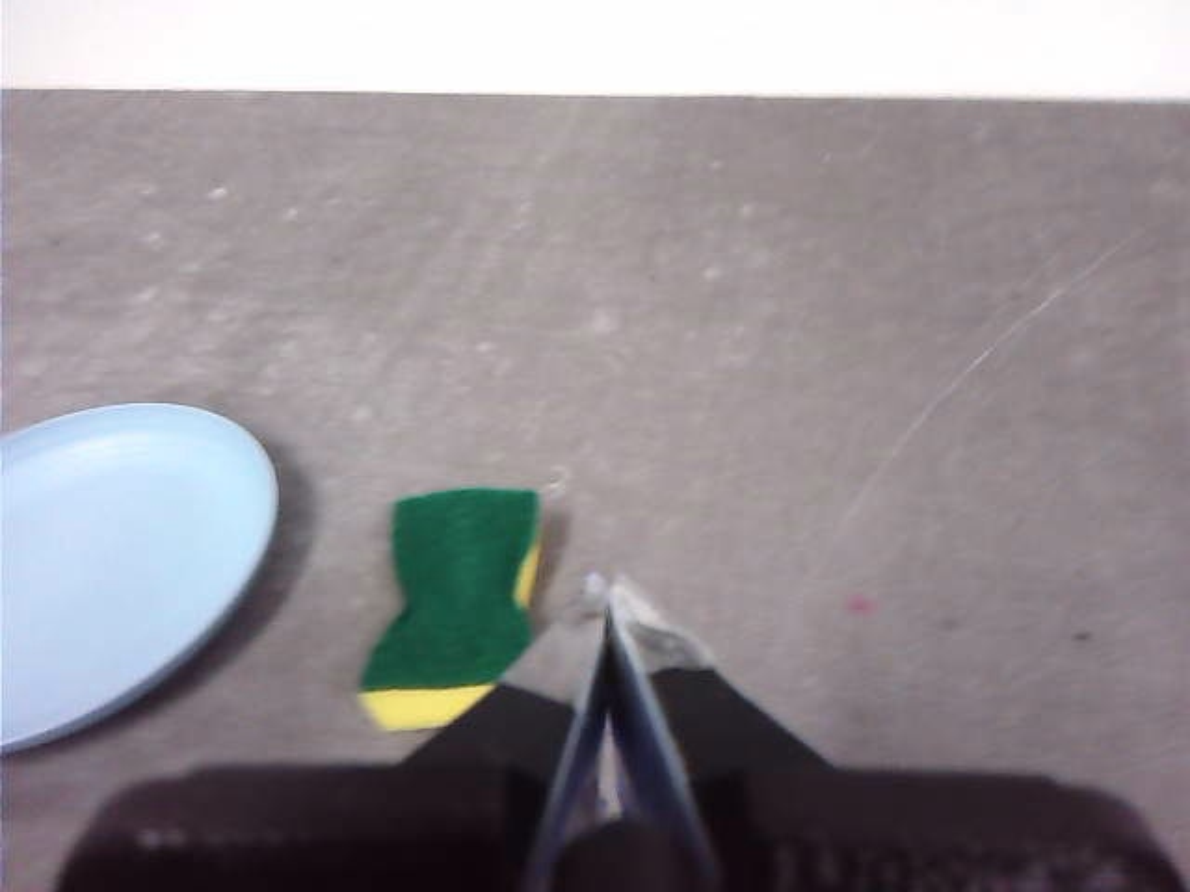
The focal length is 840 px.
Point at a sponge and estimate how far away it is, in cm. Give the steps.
Position in the image: (454, 593)
Edge pixels: (402, 599), (532, 623)
Apparent size = sqrt((532 - 402)**2 + (623 - 599)**2) = 132 px
Actual size ~ 5.8 cm
Distance from the camera = focal length * actual size / apparent size = 840 * 5.8 / 132 = 36.9 cm
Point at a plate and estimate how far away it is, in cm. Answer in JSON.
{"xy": [110, 547], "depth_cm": 41.5}
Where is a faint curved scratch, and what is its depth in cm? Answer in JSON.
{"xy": [1060, 290], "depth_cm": 52.4}
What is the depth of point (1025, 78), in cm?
71.0
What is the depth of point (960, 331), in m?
0.501
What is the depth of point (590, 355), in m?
0.507
